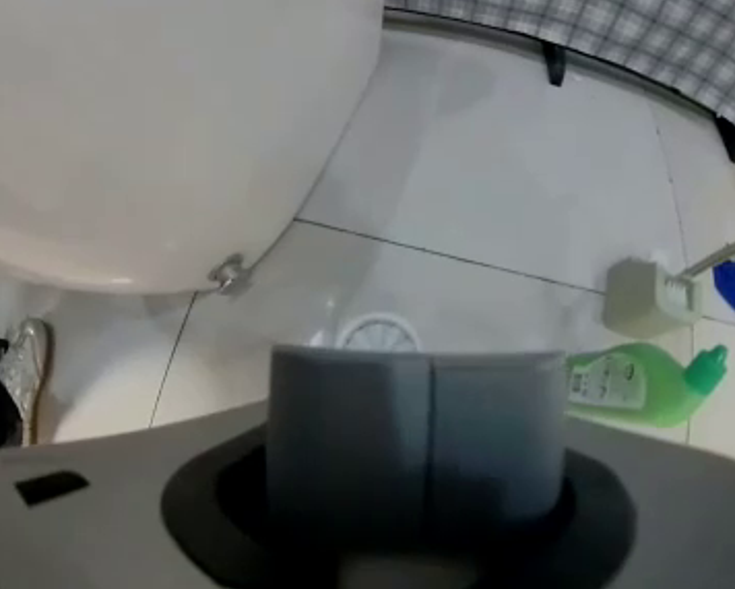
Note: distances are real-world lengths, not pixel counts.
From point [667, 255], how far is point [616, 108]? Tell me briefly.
Approximately 0.353 metres.
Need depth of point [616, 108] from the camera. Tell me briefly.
It's roughly 0.485 metres from the lens.
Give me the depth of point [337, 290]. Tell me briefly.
Around 0.420 metres.
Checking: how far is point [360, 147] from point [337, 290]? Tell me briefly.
Roughly 0.242 metres in a straight line.
